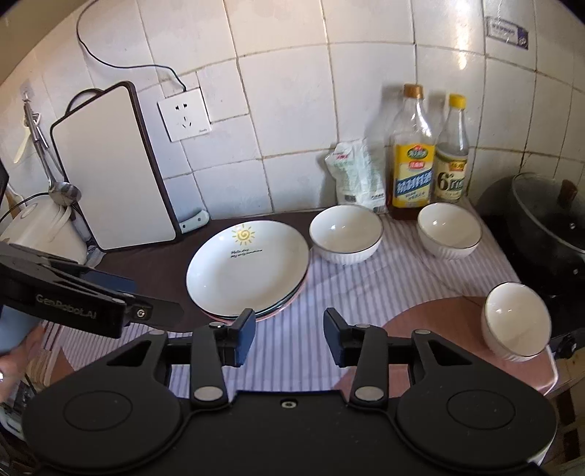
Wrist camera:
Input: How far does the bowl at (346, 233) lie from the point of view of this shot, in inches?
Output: It's about 18 in away.
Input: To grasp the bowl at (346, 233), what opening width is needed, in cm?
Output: My estimate is 12 cm.
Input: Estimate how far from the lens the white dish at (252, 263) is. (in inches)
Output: 18 in, roughly.
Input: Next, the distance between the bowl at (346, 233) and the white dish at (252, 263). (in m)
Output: approx 0.17 m
